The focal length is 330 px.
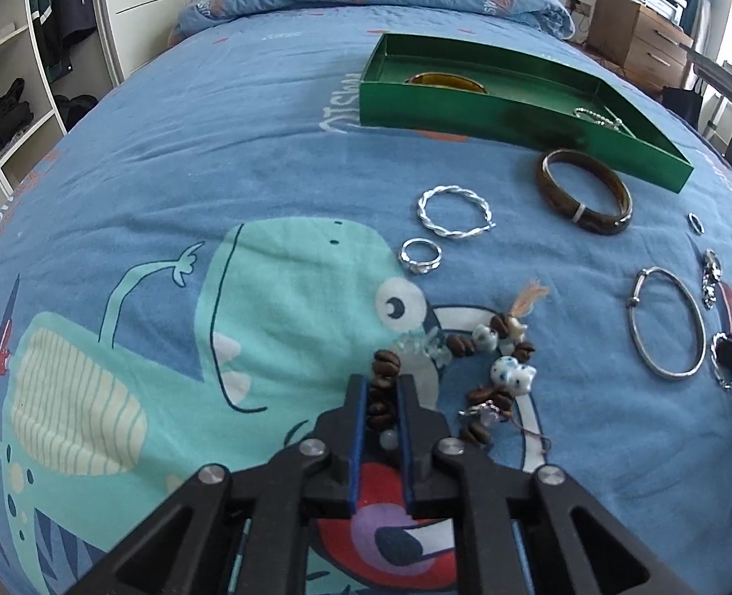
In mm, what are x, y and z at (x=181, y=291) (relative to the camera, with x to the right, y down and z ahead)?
(-91, -3, 144)

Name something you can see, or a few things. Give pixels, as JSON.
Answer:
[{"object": "brown bead bracelet", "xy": [462, 349]}, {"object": "small ring", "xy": [420, 254]}]

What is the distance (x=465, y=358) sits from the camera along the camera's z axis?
0.410ft

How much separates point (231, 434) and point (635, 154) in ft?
1.056

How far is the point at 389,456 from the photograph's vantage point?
10.9cm

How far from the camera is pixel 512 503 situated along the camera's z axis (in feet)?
0.203

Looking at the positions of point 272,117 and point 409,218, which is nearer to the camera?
point 409,218

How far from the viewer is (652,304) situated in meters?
0.132

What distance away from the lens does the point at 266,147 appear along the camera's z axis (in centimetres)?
20.3

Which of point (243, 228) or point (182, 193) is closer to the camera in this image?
point (243, 228)

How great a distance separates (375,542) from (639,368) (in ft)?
0.467

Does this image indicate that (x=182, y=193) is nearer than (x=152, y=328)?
No

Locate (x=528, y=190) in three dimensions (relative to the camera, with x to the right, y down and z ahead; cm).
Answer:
(9.9, -6.6, 17.6)

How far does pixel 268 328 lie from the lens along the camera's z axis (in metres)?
0.133

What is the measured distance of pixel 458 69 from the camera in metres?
0.305

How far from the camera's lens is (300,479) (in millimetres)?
67

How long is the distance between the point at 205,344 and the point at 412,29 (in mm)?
680

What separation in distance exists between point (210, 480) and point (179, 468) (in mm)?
57
